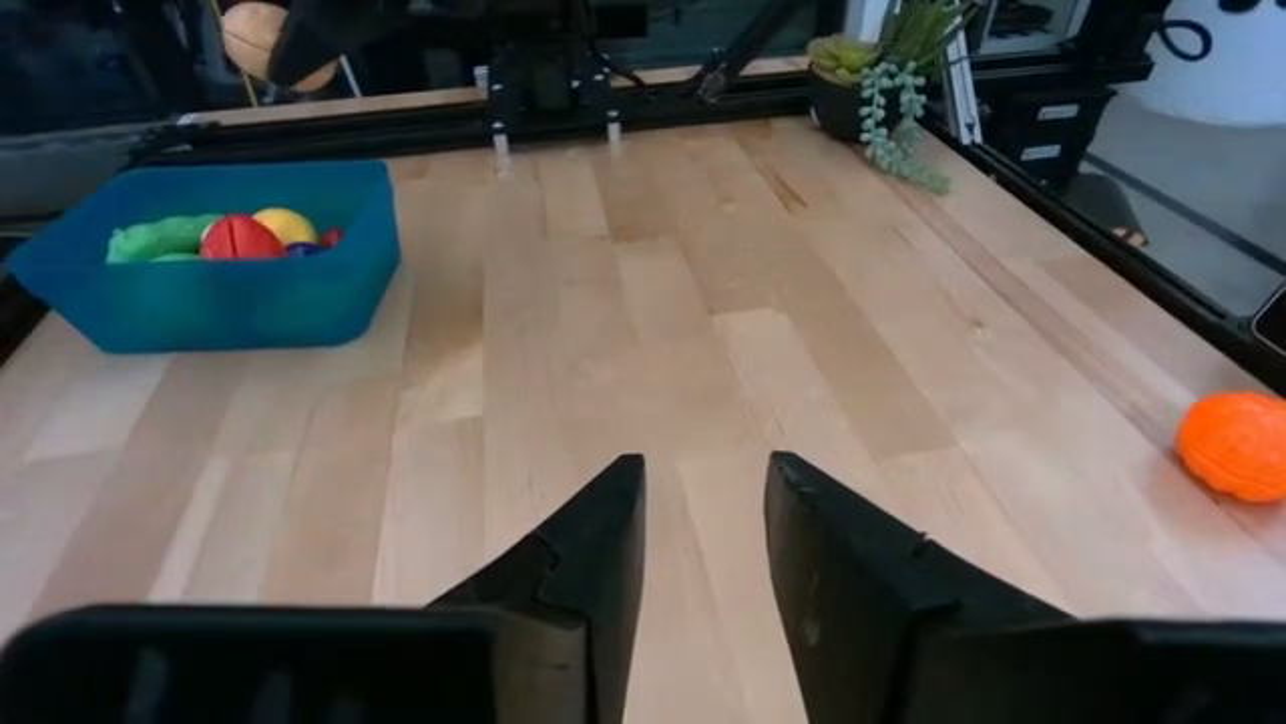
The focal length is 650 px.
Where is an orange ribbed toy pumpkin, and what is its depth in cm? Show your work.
Location: (1234, 423)
Edge pixels: (1231, 393), (1231, 493)
Apparent size = 493 - 393 = 100 px
Physical size: about 4.5 cm
Depth = focal length * physical size / apparent size = 650 * 4.5 / 100 = 29.2 cm
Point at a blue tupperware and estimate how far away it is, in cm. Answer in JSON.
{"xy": [274, 302], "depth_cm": 36.8}
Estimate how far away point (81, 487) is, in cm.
31.6
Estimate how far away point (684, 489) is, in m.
0.307
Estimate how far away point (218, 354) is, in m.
0.390
